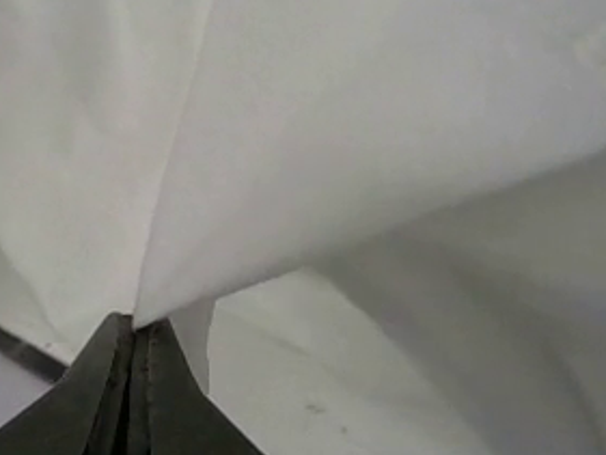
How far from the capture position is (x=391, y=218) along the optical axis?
213 mm

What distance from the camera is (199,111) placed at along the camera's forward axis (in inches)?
8.09

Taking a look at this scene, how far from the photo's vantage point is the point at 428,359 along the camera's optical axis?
0.26m

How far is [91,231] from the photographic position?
0.23 meters

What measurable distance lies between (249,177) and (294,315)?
0.289 ft

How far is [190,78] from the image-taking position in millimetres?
206

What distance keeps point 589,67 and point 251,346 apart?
5.95 inches

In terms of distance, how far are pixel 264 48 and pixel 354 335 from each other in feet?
0.36

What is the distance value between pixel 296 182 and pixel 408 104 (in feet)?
0.10

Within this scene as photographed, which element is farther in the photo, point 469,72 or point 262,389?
point 262,389

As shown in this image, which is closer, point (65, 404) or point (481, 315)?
point (65, 404)

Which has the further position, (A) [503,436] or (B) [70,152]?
(A) [503,436]

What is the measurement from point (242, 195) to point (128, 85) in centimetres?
4.1

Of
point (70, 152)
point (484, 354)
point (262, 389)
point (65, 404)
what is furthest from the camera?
point (262, 389)

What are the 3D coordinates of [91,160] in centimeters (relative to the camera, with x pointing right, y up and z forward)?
(-5.7, 1.8, 22.1)

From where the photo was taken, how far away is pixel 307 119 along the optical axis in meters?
0.20

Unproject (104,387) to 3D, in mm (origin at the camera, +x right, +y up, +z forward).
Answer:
(-24, -20, 102)

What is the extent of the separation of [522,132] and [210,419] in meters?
0.13

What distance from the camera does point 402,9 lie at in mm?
192

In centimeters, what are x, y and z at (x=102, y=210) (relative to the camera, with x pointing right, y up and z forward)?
(-5.4, 0.5, 22.5)

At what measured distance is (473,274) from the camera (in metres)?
0.24

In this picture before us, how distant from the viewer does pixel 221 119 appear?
0.670 feet

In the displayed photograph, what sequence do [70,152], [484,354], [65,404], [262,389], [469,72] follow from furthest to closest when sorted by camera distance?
[262,389] > [484,354] > [70,152] > [469,72] > [65,404]
